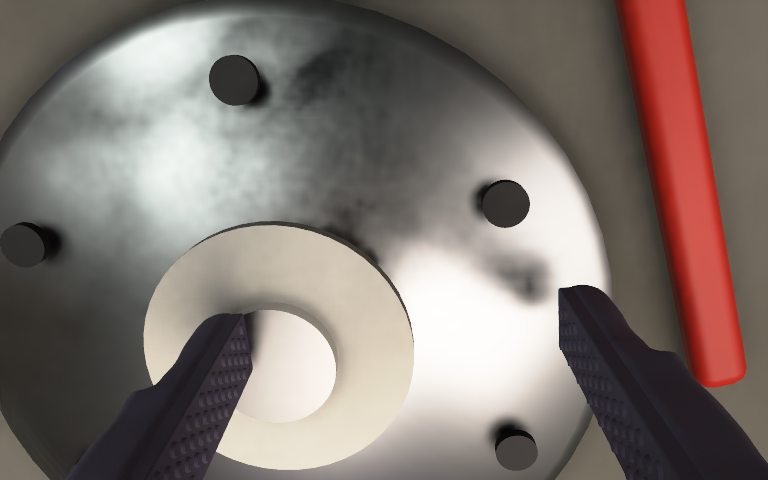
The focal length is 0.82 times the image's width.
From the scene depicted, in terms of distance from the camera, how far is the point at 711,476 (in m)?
0.09

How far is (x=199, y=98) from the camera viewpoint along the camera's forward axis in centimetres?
16.3

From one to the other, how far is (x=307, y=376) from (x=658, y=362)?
9.0 centimetres

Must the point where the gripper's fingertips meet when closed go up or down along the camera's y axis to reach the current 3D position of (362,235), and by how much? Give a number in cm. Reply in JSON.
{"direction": "up", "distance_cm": 2.5}

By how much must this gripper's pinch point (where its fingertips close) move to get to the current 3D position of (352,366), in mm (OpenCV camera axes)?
(-13, 12, 9)

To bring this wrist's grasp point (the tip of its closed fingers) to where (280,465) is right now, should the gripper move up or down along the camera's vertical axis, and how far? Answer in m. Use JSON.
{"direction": "down", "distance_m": 0.044}

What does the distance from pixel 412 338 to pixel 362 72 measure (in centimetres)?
7.2

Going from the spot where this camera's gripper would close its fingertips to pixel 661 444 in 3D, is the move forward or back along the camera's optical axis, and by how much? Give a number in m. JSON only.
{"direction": "back", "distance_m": 0.068}

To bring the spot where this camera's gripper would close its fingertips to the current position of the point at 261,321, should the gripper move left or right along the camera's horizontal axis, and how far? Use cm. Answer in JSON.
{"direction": "left", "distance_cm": 3.7}

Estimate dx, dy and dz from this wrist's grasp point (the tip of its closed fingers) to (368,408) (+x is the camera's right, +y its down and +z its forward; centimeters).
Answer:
(-0.9, 2.4, 1.3)

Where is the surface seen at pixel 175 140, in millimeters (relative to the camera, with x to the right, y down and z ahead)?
(-55, -26, 166)

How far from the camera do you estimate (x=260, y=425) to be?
183 mm

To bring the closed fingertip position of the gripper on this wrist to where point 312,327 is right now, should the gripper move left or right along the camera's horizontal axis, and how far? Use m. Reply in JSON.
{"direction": "left", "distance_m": 0.023}

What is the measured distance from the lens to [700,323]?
176 mm

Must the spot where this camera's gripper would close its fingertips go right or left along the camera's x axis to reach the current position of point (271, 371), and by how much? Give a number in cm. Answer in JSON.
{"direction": "left", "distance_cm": 3.5}

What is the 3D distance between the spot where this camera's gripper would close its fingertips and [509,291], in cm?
3.3

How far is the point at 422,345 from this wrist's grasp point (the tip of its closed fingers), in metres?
0.02

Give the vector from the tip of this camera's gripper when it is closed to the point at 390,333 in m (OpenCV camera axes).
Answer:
(-0.003, 0.002, 0.006)

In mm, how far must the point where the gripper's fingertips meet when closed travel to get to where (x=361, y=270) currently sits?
19
